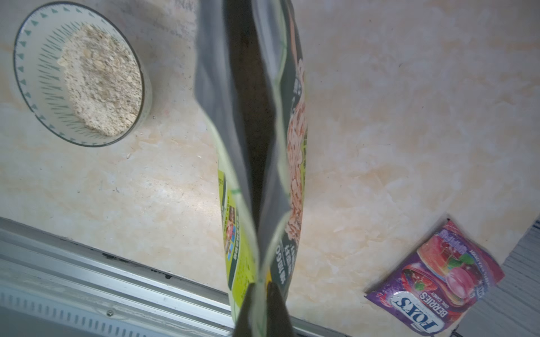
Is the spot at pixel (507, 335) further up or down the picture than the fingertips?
down
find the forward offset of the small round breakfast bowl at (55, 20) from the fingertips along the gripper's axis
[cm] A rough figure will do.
15 cm
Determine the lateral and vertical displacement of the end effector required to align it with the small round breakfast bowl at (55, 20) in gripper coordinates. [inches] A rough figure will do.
left by 8 in / up by 5 in
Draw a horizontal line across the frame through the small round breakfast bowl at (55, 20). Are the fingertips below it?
yes
